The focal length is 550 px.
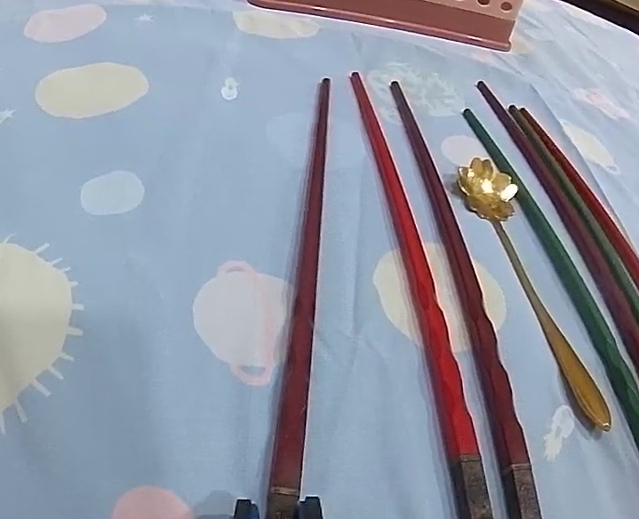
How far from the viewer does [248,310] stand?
0.16 meters

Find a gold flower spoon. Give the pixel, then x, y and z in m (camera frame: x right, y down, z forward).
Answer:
(528, 280), at (0.077, 0.005, 0.191)

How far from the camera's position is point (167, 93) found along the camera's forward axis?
0.23 m

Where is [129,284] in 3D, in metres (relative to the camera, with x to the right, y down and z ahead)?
(-0.057, 0.006, 0.157)

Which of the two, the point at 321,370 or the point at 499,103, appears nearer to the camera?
the point at 321,370

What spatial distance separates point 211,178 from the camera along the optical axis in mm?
197

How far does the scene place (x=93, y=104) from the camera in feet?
0.73

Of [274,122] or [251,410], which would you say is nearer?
[251,410]

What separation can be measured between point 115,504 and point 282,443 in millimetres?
44

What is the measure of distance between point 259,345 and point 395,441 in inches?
1.81

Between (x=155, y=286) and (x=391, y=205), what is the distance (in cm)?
9.1

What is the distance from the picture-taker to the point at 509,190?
21.5 centimetres

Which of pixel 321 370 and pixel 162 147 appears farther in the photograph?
pixel 162 147

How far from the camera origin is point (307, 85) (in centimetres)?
25.5

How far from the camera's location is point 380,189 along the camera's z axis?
0.684ft

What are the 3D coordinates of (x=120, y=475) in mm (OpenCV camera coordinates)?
(-48, 51, 118)

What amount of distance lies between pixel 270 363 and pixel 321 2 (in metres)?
0.27

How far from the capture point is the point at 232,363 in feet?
0.48
